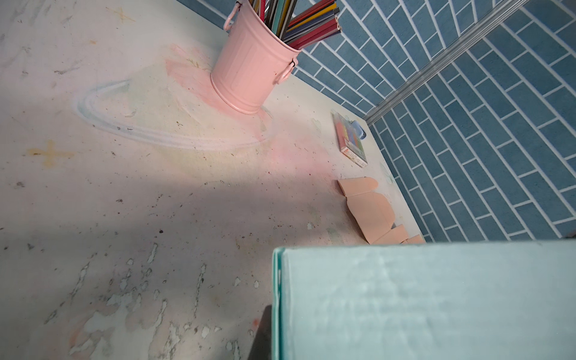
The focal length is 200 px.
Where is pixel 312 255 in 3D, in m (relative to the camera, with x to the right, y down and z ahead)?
(0.011, 0.019, 0.071)

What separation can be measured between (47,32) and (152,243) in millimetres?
227

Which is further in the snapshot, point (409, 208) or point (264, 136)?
point (409, 208)

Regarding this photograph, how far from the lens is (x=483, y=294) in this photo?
0.061 meters

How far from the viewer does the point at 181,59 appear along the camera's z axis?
0.304 metres

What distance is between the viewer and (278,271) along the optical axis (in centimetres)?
6.9

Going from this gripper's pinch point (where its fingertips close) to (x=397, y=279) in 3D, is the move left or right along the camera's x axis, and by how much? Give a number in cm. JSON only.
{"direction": "right", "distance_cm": 3.9}

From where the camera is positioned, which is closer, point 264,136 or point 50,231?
point 50,231

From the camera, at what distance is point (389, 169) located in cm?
82.2

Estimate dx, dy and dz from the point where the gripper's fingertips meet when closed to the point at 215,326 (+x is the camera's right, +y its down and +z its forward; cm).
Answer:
(-5.7, 5.8, 8.8)

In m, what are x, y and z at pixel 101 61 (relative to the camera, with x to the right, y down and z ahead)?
(-0.198, -0.141, 0.224)

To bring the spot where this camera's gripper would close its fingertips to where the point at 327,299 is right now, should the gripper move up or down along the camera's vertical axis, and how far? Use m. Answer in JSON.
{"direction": "up", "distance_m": 0.021}

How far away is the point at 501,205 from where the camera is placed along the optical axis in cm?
58.3

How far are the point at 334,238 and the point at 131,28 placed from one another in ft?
1.358

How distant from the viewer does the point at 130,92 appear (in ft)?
0.752

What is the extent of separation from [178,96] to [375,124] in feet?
2.745

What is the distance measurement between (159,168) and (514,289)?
0.838 feet

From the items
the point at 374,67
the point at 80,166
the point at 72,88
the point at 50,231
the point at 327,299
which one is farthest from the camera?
the point at 374,67

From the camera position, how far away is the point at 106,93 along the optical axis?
0.212 metres

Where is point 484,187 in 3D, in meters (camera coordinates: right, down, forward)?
(0.617, -0.028, 0.611)

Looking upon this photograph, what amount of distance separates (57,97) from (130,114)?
0.054 m

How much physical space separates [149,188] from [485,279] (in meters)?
0.238

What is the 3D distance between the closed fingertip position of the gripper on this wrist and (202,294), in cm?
12.2

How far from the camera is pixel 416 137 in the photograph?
0.755 meters

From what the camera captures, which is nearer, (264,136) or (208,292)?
(208,292)

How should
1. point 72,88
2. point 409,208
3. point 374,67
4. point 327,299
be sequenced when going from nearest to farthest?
point 327,299 < point 72,88 < point 374,67 < point 409,208

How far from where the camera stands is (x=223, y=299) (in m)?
0.196
